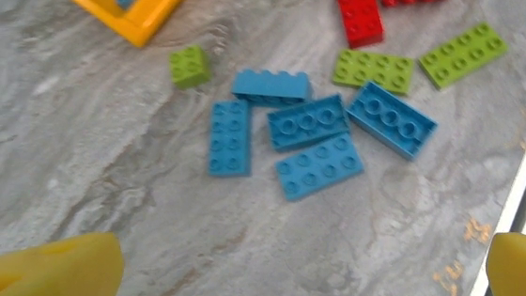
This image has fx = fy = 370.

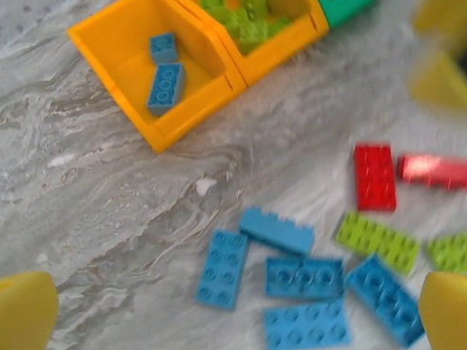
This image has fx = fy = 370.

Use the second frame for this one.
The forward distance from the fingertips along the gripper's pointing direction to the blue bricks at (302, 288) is 15 centimetres.
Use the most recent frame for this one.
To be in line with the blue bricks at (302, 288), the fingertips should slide 5 centimetres right.
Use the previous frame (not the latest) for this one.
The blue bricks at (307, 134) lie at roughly 30 centimetres from the camera.
